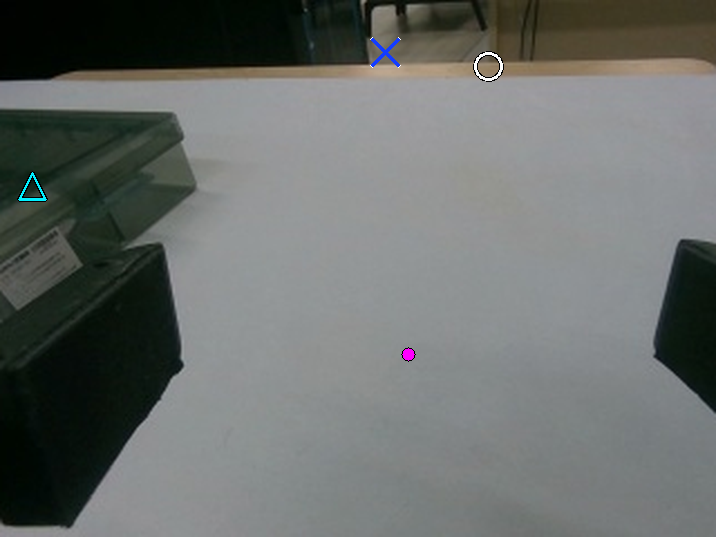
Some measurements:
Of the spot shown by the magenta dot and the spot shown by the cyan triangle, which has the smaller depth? the spot shown by the magenta dot
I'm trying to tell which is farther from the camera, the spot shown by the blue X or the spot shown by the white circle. the spot shown by the blue X
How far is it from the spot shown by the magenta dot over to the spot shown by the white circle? 38.5 cm
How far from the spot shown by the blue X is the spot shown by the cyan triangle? 300.4 cm
